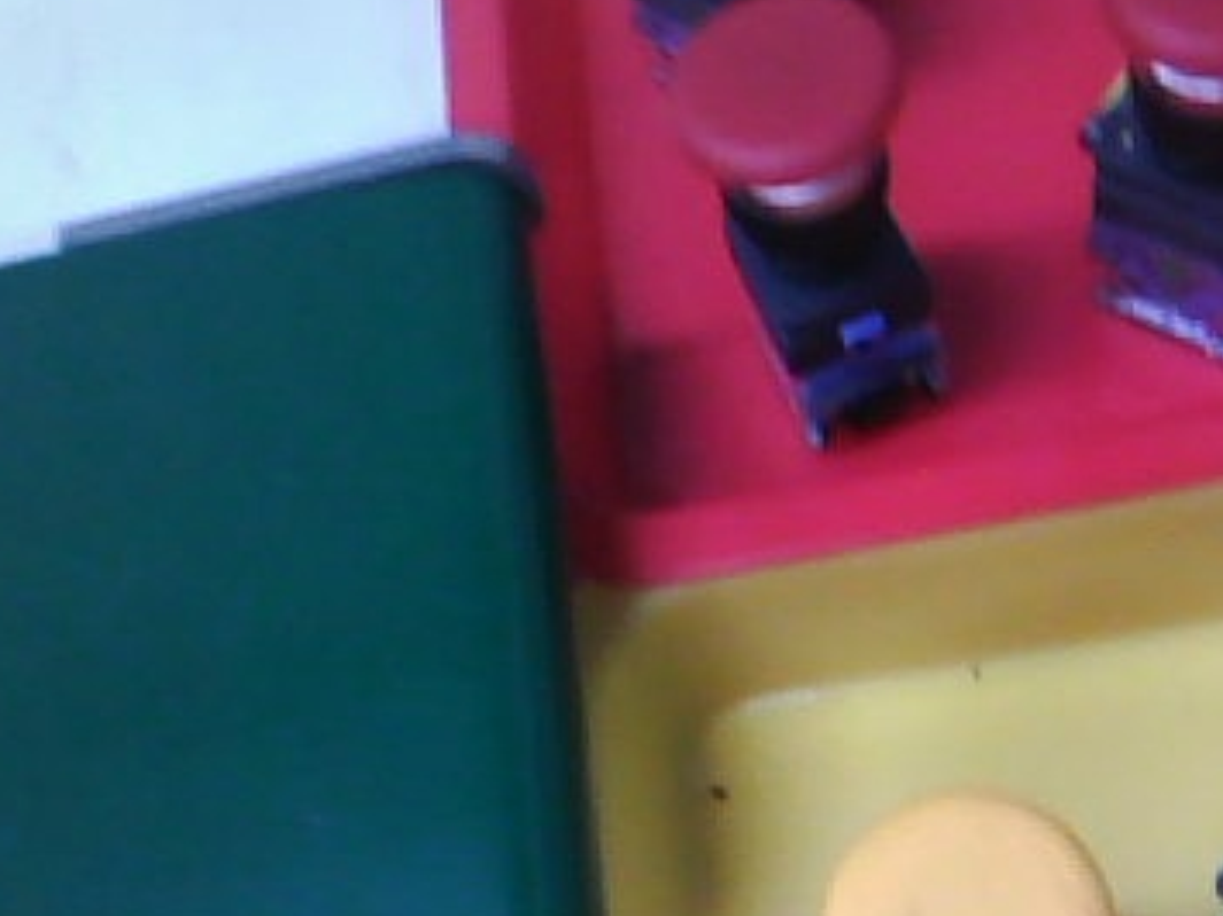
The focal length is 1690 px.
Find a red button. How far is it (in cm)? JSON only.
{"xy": [783, 80], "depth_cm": 26.7}
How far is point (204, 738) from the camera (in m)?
0.249
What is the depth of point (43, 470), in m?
0.273
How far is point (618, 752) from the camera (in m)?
0.284
